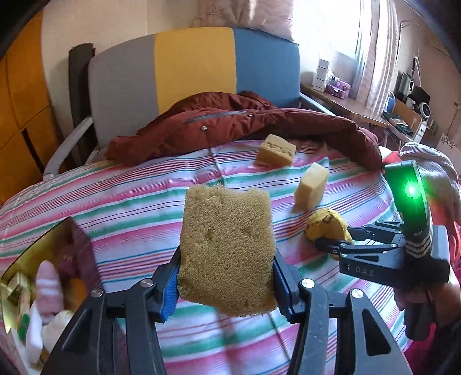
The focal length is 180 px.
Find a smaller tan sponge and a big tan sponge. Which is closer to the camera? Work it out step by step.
Smaller tan sponge: at (276, 151), depth ≈ 31.3 cm
Big tan sponge: at (228, 242), depth ≈ 9.8 cm
Depths: 9.8 < 31.3
Closer: big tan sponge
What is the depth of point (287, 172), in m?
0.324
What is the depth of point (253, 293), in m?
0.087
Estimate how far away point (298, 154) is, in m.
0.364
